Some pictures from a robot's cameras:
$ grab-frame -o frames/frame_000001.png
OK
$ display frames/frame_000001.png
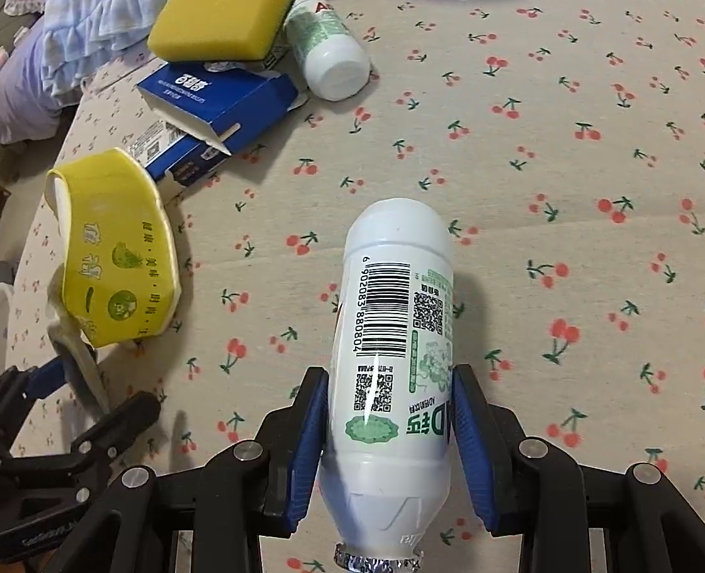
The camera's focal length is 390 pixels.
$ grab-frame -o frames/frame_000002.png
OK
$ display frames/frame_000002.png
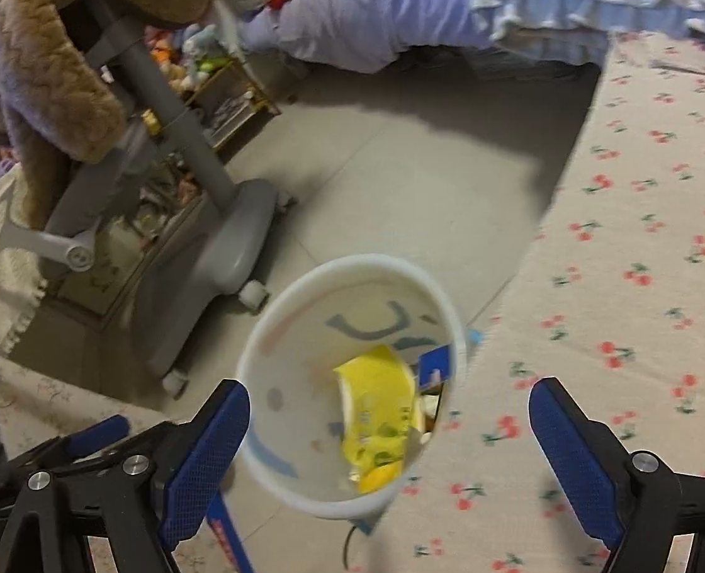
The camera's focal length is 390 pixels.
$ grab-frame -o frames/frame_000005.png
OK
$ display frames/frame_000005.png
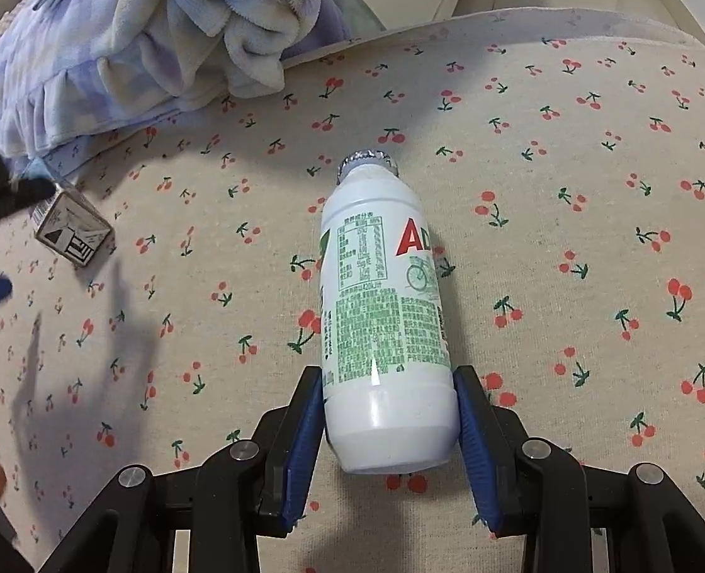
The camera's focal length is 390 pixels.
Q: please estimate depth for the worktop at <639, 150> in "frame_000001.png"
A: 14 cm.
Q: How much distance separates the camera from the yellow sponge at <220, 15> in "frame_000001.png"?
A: 18 cm.
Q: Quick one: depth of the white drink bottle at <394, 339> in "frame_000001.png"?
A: 11 cm.
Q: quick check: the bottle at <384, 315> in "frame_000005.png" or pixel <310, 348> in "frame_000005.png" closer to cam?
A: The bottle at <384, 315> in "frame_000005.png".
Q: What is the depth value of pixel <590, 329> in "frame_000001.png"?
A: 14 cm.
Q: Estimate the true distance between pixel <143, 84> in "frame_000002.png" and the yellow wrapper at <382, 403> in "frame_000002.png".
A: 83 cm.
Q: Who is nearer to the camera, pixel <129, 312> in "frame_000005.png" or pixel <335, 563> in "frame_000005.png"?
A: Pixel <335, 563> in "frame_000005.png".
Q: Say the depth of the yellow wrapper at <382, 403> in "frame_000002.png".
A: 32 cm.
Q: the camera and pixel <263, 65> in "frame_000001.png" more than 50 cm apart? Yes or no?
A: No.
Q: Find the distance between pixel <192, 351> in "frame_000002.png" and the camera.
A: 94 cm.
